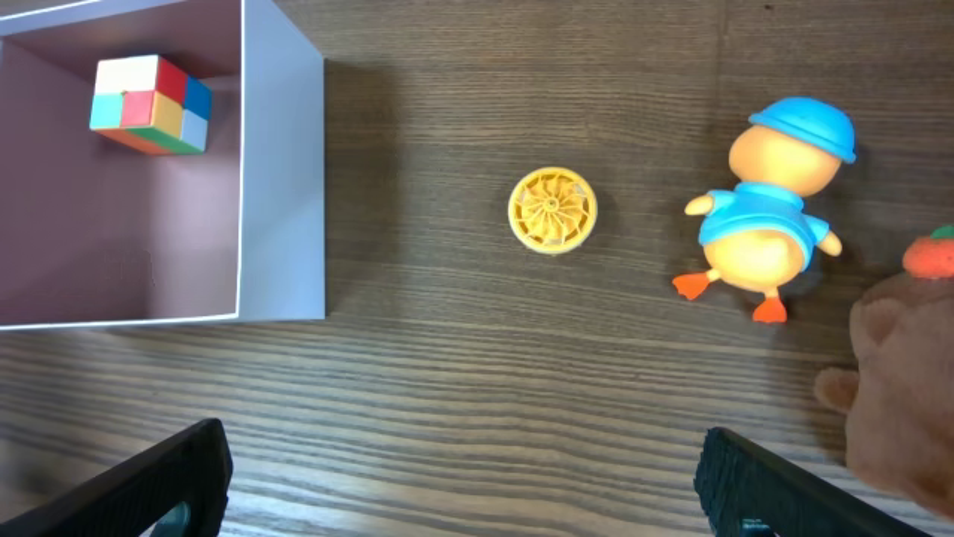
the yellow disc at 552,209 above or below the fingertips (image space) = above
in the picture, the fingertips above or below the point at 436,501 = above
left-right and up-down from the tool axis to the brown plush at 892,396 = 19.6 centimeters right / 7.7 centimeters down
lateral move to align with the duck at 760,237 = 14.3 centimeters right
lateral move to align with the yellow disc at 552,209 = 4.5 centimeters right
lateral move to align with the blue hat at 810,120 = 16.7 centimeters right
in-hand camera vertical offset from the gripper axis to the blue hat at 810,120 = 3.8 centimeters up
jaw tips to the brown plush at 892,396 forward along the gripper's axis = 10.9 centimeters
